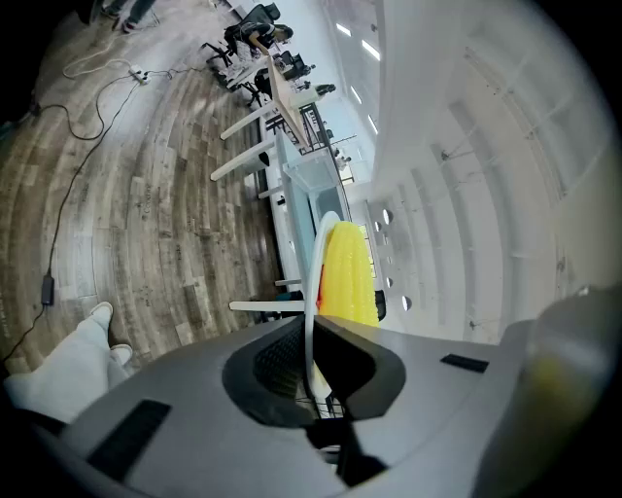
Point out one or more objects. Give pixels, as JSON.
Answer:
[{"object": "corn", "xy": [347, 272]}]

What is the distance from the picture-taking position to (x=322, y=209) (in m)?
1.119

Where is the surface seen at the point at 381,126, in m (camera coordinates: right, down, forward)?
(1.513, -2.577, 2.399)

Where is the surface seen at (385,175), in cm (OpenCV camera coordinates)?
(264.9, -257.0, 452.3)

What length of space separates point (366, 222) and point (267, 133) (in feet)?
19.546

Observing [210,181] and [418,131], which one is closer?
[210,181]

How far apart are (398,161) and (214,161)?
483.4 centimetres

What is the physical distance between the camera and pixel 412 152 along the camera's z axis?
3236 millimetres

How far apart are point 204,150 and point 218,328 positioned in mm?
1491

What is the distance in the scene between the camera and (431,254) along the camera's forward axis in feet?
13.921

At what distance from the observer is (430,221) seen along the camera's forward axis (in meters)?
4.025

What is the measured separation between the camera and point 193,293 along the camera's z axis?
0.806 meters

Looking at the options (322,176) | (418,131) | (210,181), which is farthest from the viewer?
(418,131)

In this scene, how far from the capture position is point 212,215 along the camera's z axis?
1.055 metres

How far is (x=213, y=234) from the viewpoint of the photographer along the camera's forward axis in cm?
104.1

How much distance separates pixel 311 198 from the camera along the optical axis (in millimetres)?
1011

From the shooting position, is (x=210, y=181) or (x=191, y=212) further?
(x=210, y=181)

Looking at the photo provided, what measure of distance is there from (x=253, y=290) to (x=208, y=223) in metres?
0.734
